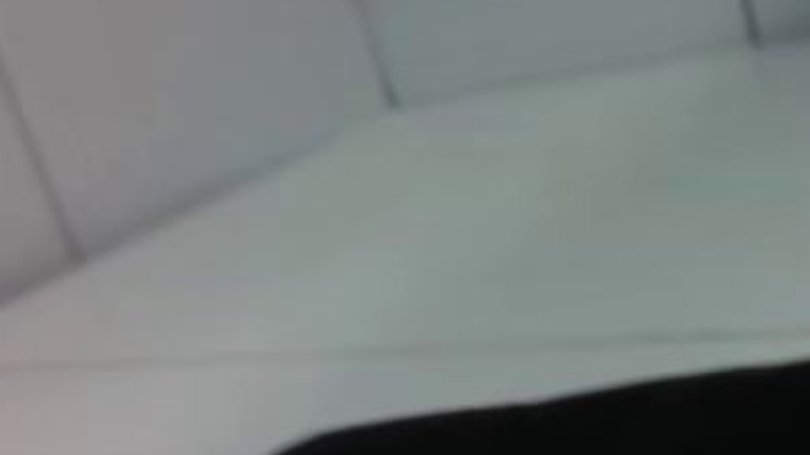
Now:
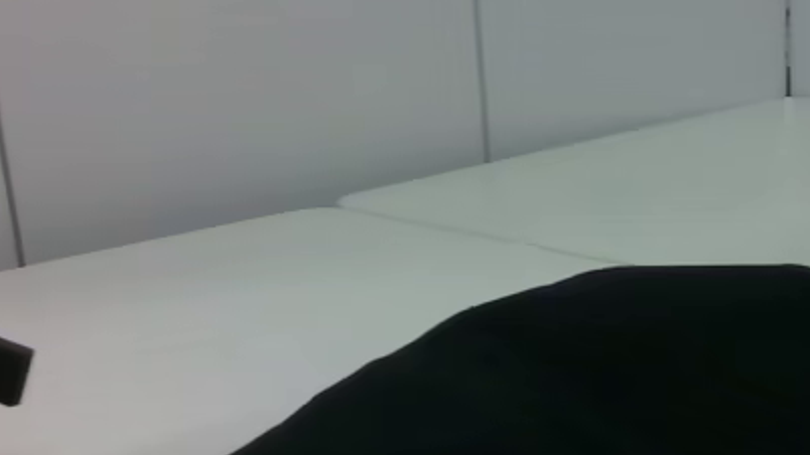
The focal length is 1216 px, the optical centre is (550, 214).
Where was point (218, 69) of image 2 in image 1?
out of view
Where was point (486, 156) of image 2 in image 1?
[74, 255]
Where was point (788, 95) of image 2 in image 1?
[392, 105]
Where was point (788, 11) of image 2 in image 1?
[369, 22]
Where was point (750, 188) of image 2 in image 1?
[355, 222]
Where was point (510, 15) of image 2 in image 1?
[55, 98]
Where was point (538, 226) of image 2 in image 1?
[126, 331]
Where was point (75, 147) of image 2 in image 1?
out of view
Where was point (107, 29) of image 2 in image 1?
out of view
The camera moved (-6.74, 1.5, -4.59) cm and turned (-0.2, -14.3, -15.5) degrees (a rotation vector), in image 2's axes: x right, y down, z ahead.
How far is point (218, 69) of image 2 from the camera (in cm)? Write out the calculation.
In image 1: out of view, so can't triangulate
Depth ≈ 92.2 cm
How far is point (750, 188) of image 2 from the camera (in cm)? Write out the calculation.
In image 1: (355, 222)
Lens distortion: small
Without the rotation = (355, 222) rotated by (0.2, 14.3, 15.5) degrees = (662, 207)
Disparity in x = 662 − 750 = -88 px
Pixels from centre = 662 − 550 = 112 px
Depth = (focal length × move right − pixels from centre × move ahead) / disparity = (1216 × (-6.74) − 112 × (-4.59)) / (-88) = (-8195.84 − (-514.08)) / (-88) = -7681.76 / (-88) = 87.3 cm
